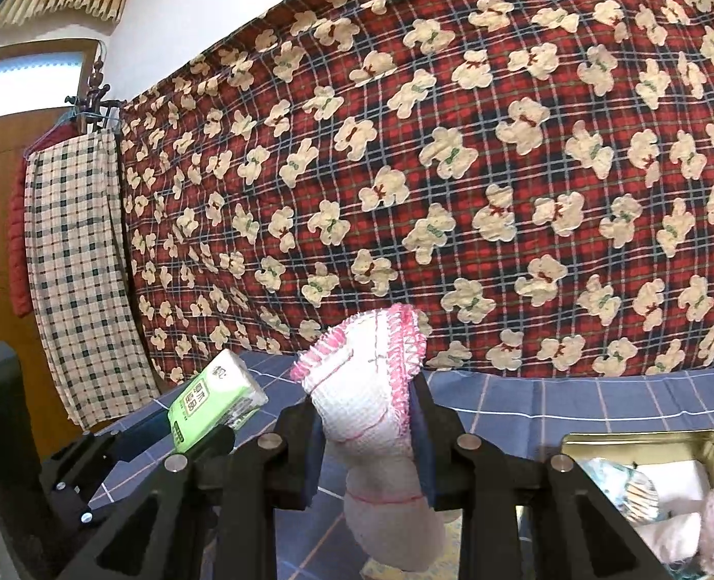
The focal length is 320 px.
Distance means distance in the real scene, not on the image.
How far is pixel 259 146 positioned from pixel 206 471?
1.857 feet

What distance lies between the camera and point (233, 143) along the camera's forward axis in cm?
54.9

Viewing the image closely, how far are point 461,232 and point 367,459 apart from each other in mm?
357

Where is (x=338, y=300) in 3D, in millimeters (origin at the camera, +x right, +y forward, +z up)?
(-31, 521, -17)

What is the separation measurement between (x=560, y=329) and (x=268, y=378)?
0.501 metres

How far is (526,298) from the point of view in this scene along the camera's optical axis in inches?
15.42

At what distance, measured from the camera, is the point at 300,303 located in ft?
1.833

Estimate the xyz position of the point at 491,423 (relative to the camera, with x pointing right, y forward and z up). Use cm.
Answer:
(16.7, 34.1, -16.5)

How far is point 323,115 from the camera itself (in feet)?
1.492

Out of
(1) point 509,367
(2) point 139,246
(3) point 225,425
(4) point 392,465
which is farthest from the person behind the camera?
(2) point 139,246

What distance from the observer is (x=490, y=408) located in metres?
0.369

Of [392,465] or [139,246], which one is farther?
[139,246]

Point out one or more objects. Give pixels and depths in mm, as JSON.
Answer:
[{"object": "pink cuff", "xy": [373, 383], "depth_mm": 100}]

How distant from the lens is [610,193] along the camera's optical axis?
0.974ft

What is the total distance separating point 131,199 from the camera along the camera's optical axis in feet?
2.604

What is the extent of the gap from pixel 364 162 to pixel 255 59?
0.321m

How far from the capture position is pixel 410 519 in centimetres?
8.7
